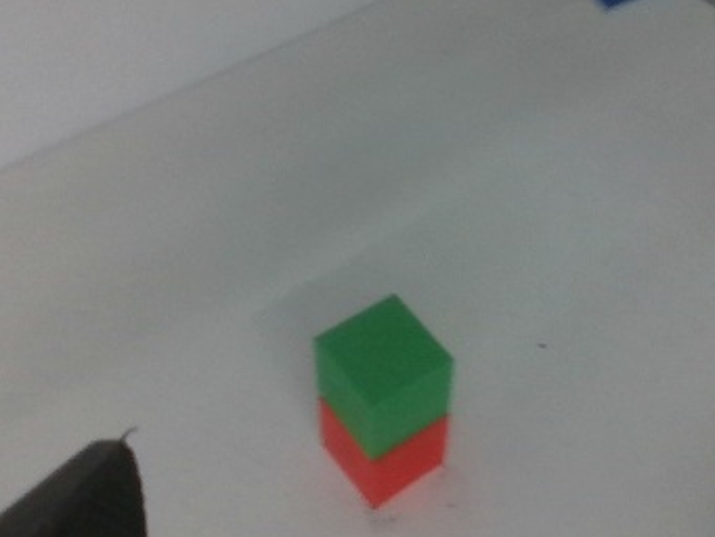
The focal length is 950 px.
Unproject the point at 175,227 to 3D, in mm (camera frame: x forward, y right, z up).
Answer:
(669, -127, 29)

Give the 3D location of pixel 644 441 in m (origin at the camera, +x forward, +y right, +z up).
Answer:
(0.546, 0.166, -0.100)

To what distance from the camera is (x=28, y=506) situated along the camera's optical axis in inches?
3.91

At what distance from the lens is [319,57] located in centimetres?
78.4

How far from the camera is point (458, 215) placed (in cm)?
66.4

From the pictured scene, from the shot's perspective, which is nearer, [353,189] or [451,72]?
[353,189]

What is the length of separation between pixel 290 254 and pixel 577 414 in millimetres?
220

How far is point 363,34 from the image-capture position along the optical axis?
799mm

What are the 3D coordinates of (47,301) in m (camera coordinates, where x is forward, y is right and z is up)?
(0.626, -0.200, -0.021)

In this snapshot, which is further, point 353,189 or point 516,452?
point 353,189

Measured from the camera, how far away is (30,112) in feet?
2.258

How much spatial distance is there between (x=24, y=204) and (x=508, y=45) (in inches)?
15.65

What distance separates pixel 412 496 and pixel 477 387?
82 mm

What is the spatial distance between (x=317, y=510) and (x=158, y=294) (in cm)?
19.2

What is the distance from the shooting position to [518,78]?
75.2 centimetres

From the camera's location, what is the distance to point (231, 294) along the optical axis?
630 mm

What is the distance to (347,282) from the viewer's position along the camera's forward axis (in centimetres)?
63.1

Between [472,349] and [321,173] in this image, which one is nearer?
[472,349]

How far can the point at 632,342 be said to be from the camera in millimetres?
589

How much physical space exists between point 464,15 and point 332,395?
1.444ft

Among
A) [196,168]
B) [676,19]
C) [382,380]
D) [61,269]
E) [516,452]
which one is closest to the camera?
[382,380]

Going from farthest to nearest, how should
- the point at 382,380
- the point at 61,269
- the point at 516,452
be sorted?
1. the point at 61,269
2. the point at 516,452
3. the point at 382,380

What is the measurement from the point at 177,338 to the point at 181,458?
8.9 centimetres
